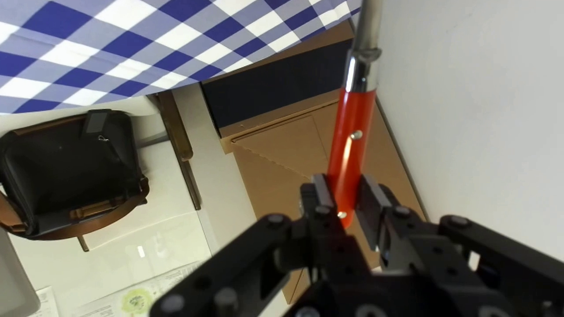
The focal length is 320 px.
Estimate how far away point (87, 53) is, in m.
0.363
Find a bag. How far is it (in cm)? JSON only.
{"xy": [66, 163], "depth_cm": 96.4}
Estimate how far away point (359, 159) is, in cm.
14.7
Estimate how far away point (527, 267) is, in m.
0.099
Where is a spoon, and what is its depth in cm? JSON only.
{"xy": [356, 105], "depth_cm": 13.1}
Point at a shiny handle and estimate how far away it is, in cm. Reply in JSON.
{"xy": [348, 153], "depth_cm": 14.4}
